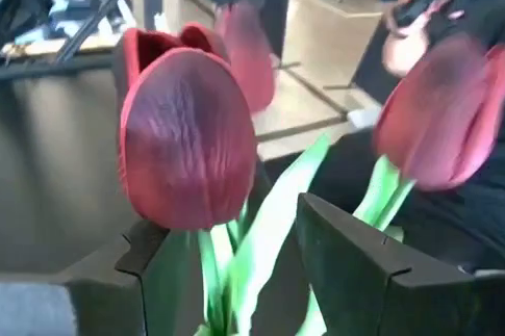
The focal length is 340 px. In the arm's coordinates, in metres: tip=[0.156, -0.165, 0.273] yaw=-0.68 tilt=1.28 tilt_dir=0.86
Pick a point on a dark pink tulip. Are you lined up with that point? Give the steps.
Dark pink tulip: pixel (437, 126)
Going straight down, the gripper lands: below the image
Gap right in the image ≈ 0.054 m
Gap up in the image ≈ 0.009 m
Image right, in the arm's axes = (cos(yaw), sin(yaw)) = (cos(-0.68), sin(-0.68)) = (0.778, -0.629)
Image up, in the arm's axes = (-sin(yaw), cos(yaw)) = (0.629, 0.778)
Move = gap right × image right + gap up × image up = 0.054 × (0.778, -0.629) + 0.009 × (0.629, 0.778) = (0.048, -0.027) m
Goal = tip + move = (0.156, -0.165) + (0.048, -0.027) = (0.204, -0.192) m
Distance to move = √(0.048² + (-0.027)²) = 0.055 m
Lined up (within 0.02 m)? 0.055 ≥ 0.02, so no
